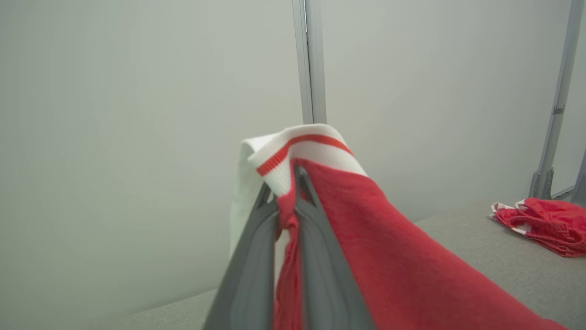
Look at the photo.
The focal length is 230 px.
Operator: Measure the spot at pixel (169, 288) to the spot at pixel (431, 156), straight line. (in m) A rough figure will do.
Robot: Close to 0.95m.
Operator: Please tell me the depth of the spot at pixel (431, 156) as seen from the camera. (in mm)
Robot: That's 775mm.
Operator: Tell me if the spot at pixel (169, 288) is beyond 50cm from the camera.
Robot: yes
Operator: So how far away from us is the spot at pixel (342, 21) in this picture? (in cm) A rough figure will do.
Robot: It's 58cm away.
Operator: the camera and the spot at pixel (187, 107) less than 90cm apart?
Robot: yes
